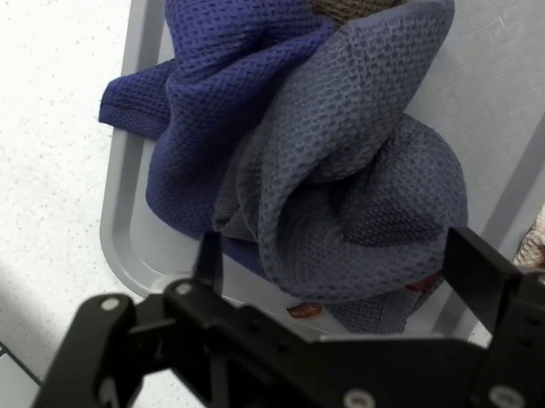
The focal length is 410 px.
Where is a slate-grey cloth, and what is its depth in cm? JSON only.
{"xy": [344, 191], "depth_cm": 28.6}
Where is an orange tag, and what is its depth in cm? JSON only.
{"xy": [304, 310], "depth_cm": 34.7}
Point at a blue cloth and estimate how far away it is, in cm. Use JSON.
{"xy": [190, 103], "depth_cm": 20.8}
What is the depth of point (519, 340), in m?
0.08
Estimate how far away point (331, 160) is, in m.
0.22
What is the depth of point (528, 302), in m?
0.10
